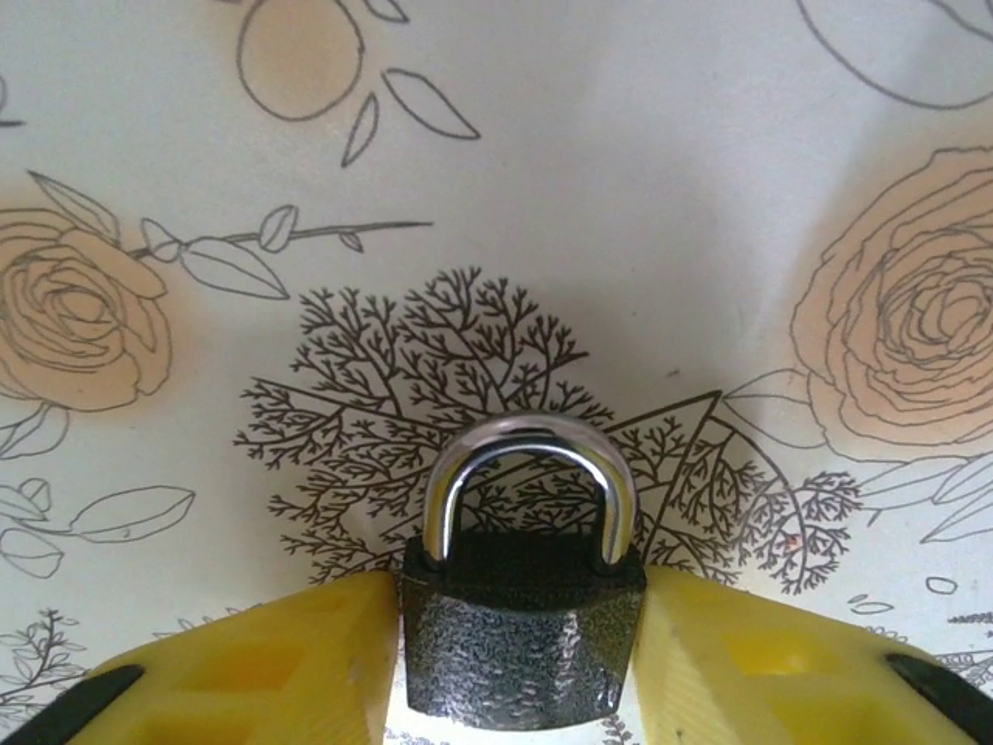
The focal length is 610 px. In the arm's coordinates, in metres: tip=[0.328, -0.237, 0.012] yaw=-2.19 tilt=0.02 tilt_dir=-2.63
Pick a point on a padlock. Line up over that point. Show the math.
Padlock: at (518, 620)
Spot straight below the gripper: (513, 594)
Gap right in the image ≈ 0.001 m
Gap up in the image ≈ 0.008 m (as if seen from straight overhead; perspective puts the point's pixel below the landing spot)
Image right, in the arm's axes = (cos(yaw), sin(yaw)) = (cos(-2.19), sin(-2.19)) = (-0.580, -0.814)
Image up, in the arm's axes = (-sin(yaw), cos(yaw)) = (0.814, -0.580)
Move = gap right × image right + gap up × image up = 0.001 × (-0.580, -0.814) + 0.008 × (0.814, -0.580) = (0.006, -0.005) m
New position = tip + move = (0.328, -0.237) + (0.006, -0.005) = (0.334, -0.242) m
Distance to move = √(0.006² + (-0.005)²) = 0.008 m
Lined up already (within 0.02 m)? 0.008 < 0.02, so yes
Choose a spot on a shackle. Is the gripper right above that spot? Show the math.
Shackle: at (532, 433)
Spot straight below the gripper: (513, 594)
Gap right in the image ≈ 0.003 m
Gap up in the image ≈ 0.033 m
Image right, in the arm's axes = (cos(yaw), sin(yaw)) = (cos(-2.19), sin(-2.19)) = (-0.580, -0.814)
Image up, in the arm's axes = (-sin(yaw), cos(yaw)) = (0.814, -0.580)
Move = gap right × image right + gap up × image up = 0.003 × (-0.580, -0.814) + 0.033 × (0.814, -0.580) = (0.025, -0.022) m
New position = tip + move = (0.328, -0.237) + (0.025, -0.022) = (0.353, -0.259) m
Distance to move = √(0.025² + (-0.022)²) = 0.033 m
Lined up (within 0.02 m)? 0.033 ≥ 0.02, so no
